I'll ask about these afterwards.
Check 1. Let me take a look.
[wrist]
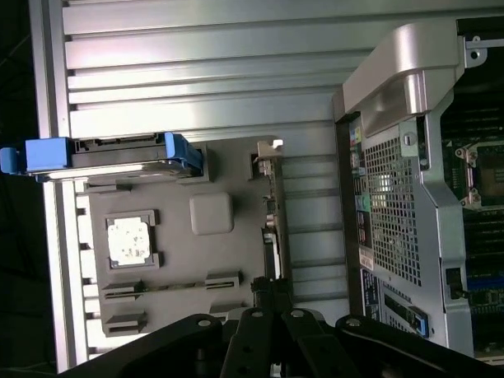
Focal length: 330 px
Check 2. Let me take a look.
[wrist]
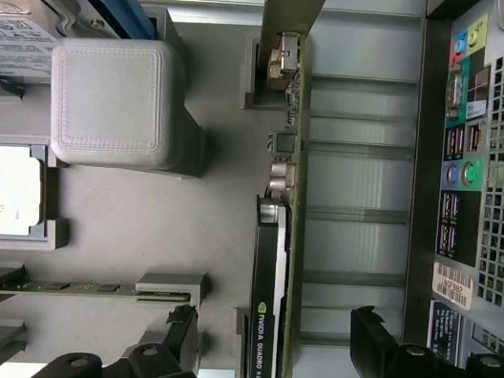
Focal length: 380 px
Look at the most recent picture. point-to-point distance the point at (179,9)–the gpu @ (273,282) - 17.5 centimetres
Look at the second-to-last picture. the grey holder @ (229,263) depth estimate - 36.6 centimetres
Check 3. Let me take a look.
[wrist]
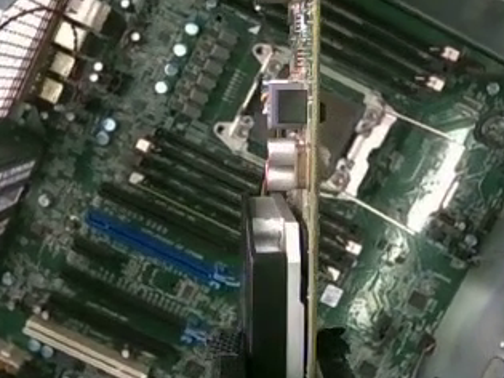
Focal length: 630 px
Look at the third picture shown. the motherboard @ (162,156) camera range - 40.5 centimetres
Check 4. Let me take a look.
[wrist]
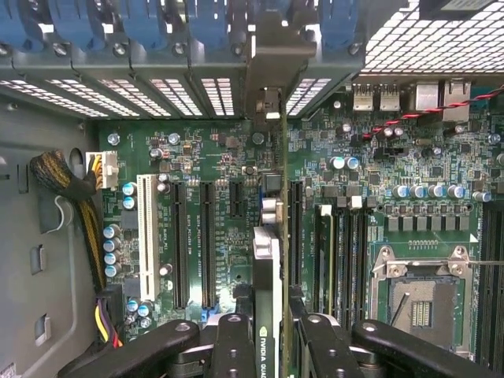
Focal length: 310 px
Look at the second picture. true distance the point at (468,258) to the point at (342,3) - 16.4 centimetres
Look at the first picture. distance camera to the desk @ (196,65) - 37.4 centimetres
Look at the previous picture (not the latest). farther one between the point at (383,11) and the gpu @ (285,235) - The point at (383,11)
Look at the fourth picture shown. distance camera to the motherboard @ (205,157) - 21.8 centimetres
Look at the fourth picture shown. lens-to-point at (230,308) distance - 22.5 centimetres
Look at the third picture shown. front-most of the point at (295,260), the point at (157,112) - The point at (295,260)
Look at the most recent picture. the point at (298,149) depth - 22.0 centimetres
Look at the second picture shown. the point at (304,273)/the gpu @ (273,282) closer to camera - The gpu @ (273,282)
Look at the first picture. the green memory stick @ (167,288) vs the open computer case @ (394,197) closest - The open computer case
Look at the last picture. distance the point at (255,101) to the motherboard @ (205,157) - 7.9 centimetres
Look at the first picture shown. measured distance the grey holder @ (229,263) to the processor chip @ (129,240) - 11.2 centimetres
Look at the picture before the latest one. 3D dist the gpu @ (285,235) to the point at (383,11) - 29.9 centimetres
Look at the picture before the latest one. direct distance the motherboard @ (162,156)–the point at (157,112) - 2.8 centimetres
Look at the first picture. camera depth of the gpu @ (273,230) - 29.5 centimetres
